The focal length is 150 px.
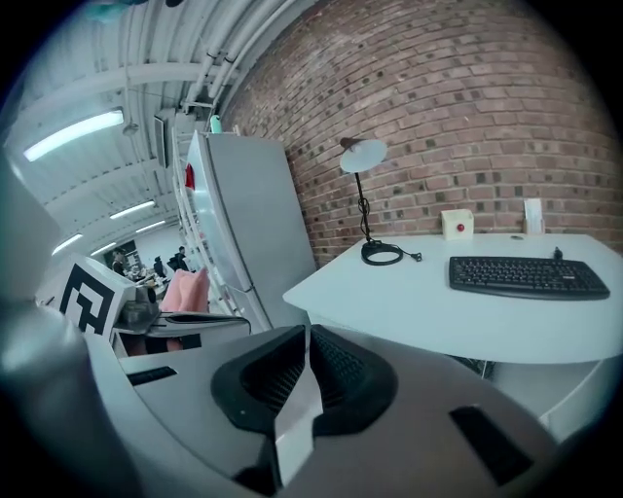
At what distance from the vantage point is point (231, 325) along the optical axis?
5.28 inches

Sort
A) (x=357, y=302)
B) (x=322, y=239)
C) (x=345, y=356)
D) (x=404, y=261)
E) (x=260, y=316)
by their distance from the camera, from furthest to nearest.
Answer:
(x=322, y=239), (x=260, y=316), (x=404, y=261), (x=357, y=302), (x=345, y=356)

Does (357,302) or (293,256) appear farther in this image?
(293,256)

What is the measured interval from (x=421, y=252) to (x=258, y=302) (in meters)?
0.758

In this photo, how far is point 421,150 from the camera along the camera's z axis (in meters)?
0.460

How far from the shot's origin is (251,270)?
0.700m

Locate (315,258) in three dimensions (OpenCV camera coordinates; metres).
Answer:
(0.049, 0.049, 1.123)

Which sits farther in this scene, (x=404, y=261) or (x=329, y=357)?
(x=404, y=261)

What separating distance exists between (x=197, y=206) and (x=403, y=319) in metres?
1.105

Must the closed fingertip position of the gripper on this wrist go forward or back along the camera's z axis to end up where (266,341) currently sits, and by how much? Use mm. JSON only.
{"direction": "back", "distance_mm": 28}

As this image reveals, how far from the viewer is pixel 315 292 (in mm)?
407

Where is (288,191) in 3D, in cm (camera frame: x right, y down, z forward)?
(-13.1, -38.5, 88.2)

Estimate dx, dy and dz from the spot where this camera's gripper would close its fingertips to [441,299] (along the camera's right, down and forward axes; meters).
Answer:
(0.270, 0.041, 0.121)

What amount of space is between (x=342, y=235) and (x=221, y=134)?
2.891 ft

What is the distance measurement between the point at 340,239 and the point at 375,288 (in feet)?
1.974

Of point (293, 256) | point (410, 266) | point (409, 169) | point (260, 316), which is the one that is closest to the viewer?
point (410, 266)

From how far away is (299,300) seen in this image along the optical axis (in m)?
0.391

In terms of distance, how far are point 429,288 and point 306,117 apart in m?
1.059

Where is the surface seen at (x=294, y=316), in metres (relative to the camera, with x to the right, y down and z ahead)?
(-0.095, 0.414, 0.892)

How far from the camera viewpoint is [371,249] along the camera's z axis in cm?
55.6

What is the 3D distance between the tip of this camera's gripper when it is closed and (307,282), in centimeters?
37.7

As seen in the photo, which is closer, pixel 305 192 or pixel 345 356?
pixel 345 356

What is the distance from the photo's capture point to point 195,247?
1498 millimetres

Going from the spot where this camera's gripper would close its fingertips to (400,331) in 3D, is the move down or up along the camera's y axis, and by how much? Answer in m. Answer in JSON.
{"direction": "down", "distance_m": 0.080}

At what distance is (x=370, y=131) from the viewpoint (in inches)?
22.00

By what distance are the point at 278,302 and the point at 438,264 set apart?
0.766 metres

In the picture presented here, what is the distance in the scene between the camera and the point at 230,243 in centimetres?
62.3
